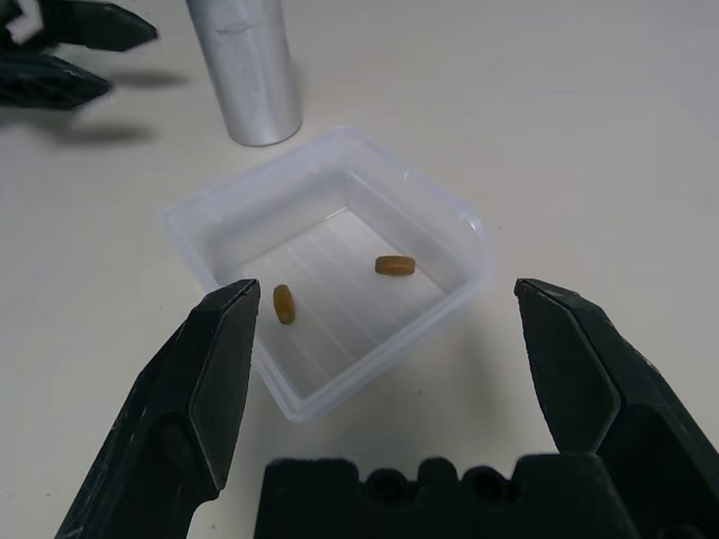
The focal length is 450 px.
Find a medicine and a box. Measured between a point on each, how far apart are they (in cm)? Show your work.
Medicine: at (396, 265), depth: about 20.6 cm
Box: at (202, 218), depth: about 20.3 cm
Offset in the image plane: about 9.1 cm
Depth offset = 20.6 - 20.3 = 0.3 cm
Distance = sqrt(offset in the image plane^2 + depth offset^2) = sqrt(9.1^2 + 0.3^2) = 9.1 cm
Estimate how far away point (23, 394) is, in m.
0.18
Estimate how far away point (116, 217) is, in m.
0.26
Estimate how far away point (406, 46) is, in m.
0.40
